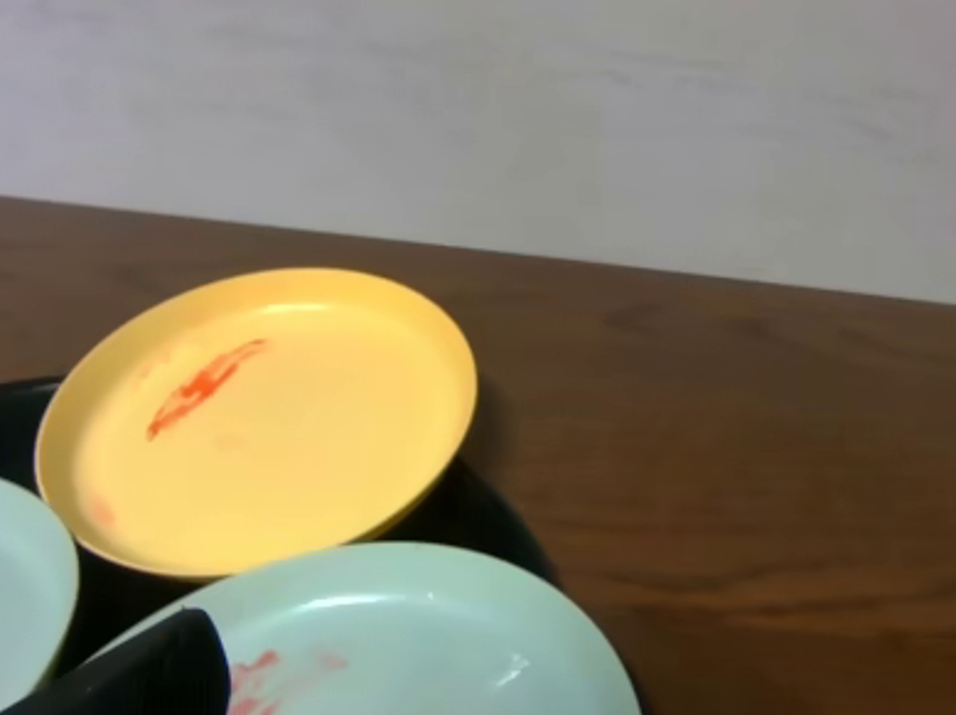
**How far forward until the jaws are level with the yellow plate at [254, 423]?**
Roughly 0.244 m.

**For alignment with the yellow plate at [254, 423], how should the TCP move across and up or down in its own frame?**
0.156 m left; 0.100 m down.

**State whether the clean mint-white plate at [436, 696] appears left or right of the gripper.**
Left.

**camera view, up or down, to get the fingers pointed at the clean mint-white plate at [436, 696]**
Down.

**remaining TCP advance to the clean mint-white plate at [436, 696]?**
Roughly 0.117 m.

